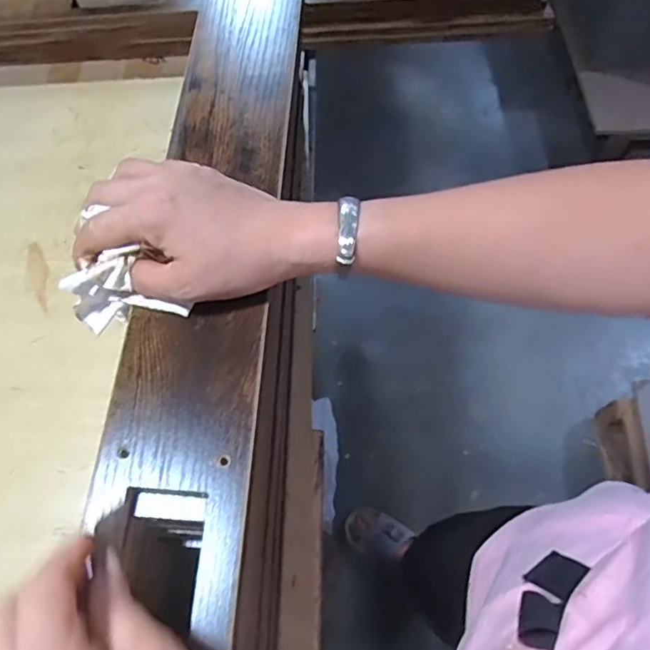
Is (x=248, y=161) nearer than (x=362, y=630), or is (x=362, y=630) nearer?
(x=248, y=161)

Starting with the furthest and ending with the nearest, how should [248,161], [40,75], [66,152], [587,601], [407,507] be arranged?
[407,507] → [40,75] → [66,152] → [248,161] → [587,601]

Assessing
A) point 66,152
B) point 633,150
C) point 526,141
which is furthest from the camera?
point 526,141

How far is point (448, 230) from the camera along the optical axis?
0.32 metres

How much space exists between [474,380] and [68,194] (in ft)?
3.14

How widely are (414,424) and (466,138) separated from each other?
1.06m

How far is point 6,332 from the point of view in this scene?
0.53m

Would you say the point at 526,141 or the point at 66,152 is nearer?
the point at 66,152

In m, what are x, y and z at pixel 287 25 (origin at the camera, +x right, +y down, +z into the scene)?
(-0.032, -0.243, 0.466)

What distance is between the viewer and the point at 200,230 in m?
0.31

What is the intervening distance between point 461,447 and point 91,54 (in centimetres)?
106.6

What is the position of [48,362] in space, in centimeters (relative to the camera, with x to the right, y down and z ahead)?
(-26.5, 3.5, 50.9)

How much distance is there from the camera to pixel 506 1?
70.7cm

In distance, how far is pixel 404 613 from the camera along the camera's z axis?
1139 millimetres

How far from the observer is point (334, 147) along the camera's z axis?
1.81m

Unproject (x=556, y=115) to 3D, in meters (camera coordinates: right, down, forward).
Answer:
(0.707, -0.642, 1.837)

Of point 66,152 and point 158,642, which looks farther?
point 66,152

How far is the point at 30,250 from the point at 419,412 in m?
0.94

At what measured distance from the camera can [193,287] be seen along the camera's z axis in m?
0.31

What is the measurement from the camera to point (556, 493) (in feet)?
4.33

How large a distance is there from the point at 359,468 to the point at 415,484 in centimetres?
13.3

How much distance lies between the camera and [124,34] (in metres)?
0.70

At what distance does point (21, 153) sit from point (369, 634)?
1.08 m
